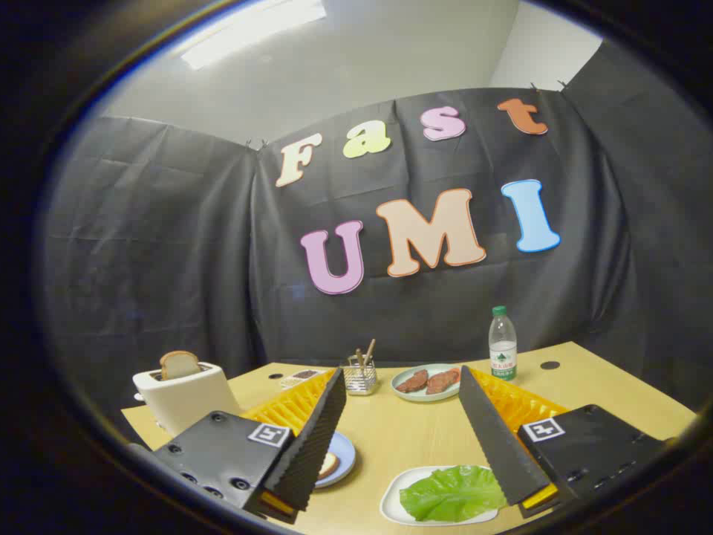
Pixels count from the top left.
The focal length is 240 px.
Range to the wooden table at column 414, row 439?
32.2 centimeters.
